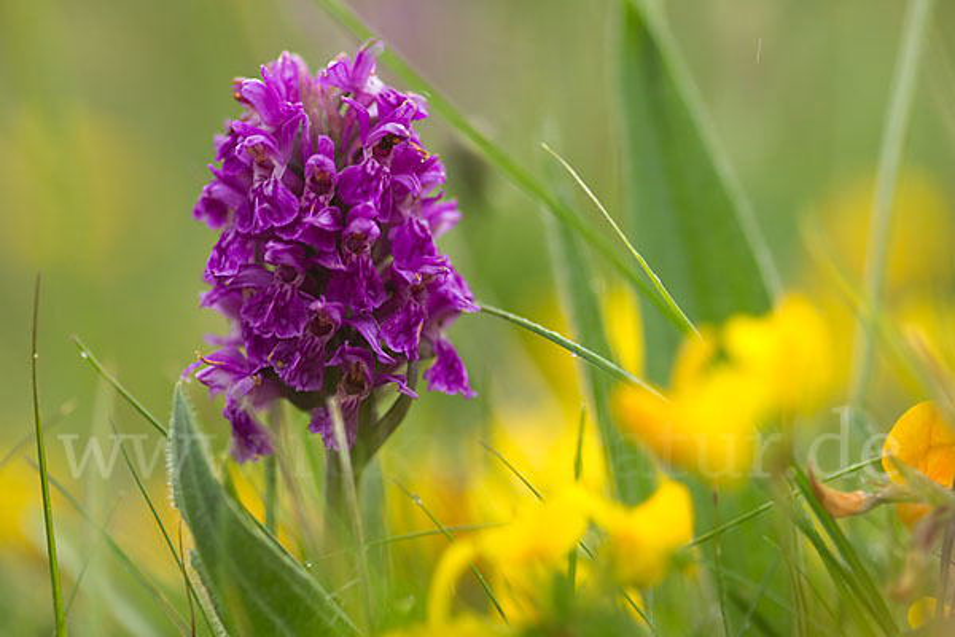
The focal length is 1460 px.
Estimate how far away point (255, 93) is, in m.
0.231
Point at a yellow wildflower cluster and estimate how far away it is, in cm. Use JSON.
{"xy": [553, 545], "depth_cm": 17.9}
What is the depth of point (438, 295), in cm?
23.7
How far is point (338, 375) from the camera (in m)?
0.230
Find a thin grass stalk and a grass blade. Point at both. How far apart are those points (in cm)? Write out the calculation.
Thin grass stalk: at (352, 505), depth ≈ 19.1 cm
Grass blade: at (596, 382), depth ≈ 26.6 cm
Gap across the image ≈ 4.0 cm
Depth gap = 26.6 - 19.1 = 7.5 cm
Straight-line distance = √(gap across the image² + depth gap²) = √(4.0² + 7.5²) = 8.5 cm
